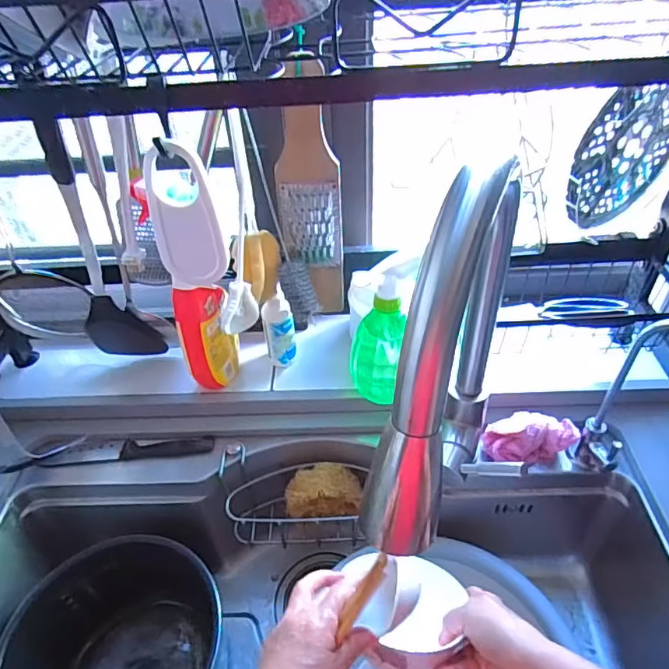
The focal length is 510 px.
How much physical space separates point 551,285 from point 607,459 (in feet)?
0.713

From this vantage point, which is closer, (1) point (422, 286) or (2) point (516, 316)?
(1) point (422, 286)

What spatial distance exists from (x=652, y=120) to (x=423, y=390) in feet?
1.615

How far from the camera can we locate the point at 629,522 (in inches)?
23.96

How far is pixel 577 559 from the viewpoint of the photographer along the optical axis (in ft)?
2.327

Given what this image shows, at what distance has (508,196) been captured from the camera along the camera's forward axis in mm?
390

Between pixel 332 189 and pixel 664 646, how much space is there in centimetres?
60.9

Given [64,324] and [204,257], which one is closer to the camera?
[204,257]

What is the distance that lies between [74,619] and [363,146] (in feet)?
2.310

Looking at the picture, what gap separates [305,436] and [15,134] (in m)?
0.498

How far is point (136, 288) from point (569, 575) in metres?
0.698

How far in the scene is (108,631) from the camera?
0.722 meters

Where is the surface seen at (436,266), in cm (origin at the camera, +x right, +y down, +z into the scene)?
(5.3, -3.6, 26.9)

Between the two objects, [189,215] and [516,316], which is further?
[516,316]

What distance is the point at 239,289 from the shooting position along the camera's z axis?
0.568m

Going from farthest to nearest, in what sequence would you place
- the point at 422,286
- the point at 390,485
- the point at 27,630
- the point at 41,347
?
the point at 41,347 > the point at 27,630 > the point at 390,485 > the point at 422,286

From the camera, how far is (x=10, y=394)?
28.41 inches

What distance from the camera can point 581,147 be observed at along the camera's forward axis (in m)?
0.532

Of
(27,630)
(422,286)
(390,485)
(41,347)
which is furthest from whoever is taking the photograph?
(41,347)

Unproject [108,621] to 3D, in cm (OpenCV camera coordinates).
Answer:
(-31.8, 40.4, 72.3)

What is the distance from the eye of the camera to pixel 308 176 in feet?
1.824

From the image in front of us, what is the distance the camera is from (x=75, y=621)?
66.6 centimetres

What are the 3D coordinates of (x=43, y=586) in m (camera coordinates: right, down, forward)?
(-0.347, 0.300, 0.612)
